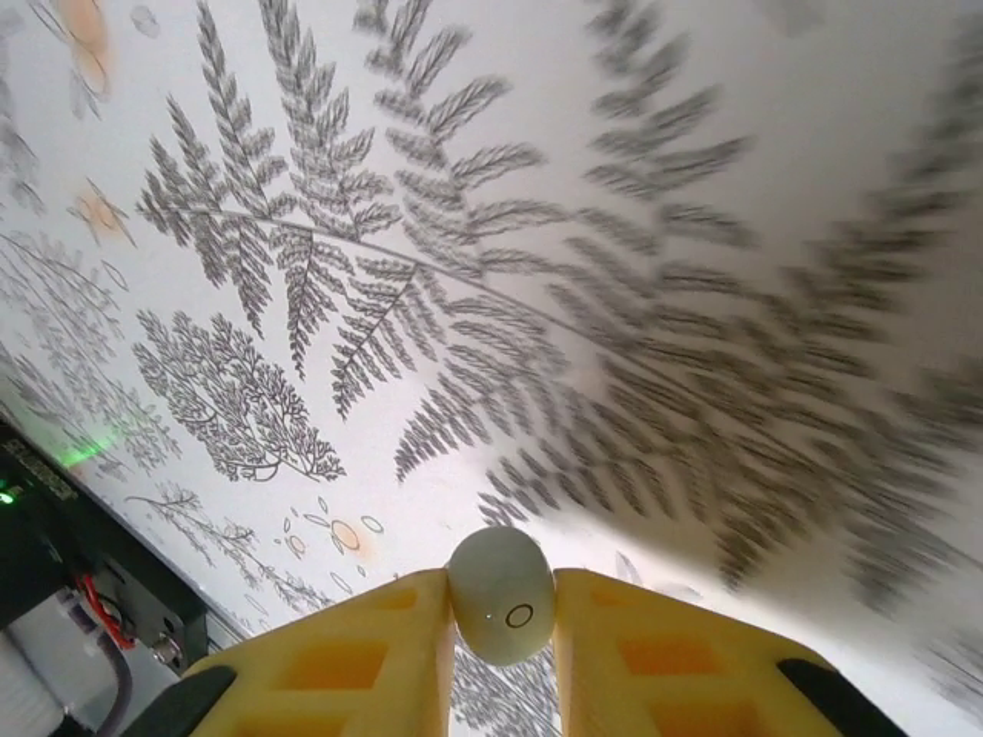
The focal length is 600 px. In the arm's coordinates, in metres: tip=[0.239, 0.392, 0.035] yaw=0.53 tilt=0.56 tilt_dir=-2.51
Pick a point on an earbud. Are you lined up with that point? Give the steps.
Earbud: at (499, 575)
Going straight down, the gripper lands at: (503, 596)
Error right in the image ≈ 0.004 m
Error up in the image ≈ 0.014 m
Image right, in the arm's axes = (cos(yaw), sin(yaw)) = (cos(0.53), sin(0.53)) = (0.863, 0.506)
Image up, in the arm's axes = (-sin(yaw), cos(yaw)) = (-0.506, 0.863)
Move = error right × image right + error up × image up = 0.004 × (0.863, 0.506) + 0.014 × (-0.506, 0.863) = (-0.004, 0.014) m
Target = tip + move = (0.239, 0.392) + (-0.004, 0.014) = (0.235, 0.406) m
Length of the move = √((-0.004)² + 0.014²) = 0.015 m
Lined up (within 0.02 m)? 0.015 < 0.02, so yes
